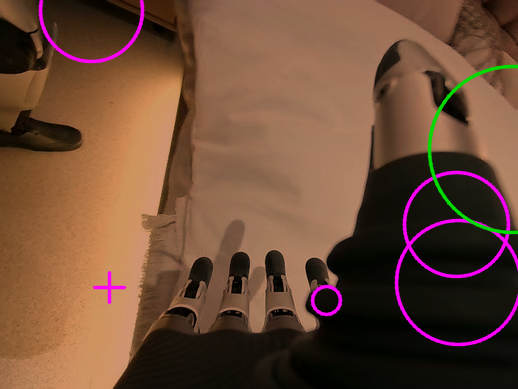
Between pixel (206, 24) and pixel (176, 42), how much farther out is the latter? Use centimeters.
53.3 cm
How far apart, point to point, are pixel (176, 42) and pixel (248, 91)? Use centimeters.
76.0 cm
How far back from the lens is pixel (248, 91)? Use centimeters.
34.0 cm
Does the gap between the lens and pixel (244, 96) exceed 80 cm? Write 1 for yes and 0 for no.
0
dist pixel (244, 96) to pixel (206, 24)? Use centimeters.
14.5 cm
